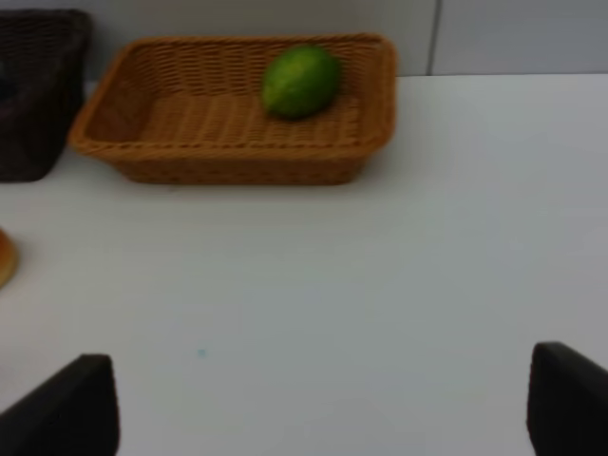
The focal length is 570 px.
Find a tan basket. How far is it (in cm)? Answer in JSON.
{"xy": [191, 124], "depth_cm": 62.1}
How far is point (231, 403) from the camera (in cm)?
40.1
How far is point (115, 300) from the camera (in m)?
0.471
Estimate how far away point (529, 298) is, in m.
0.439
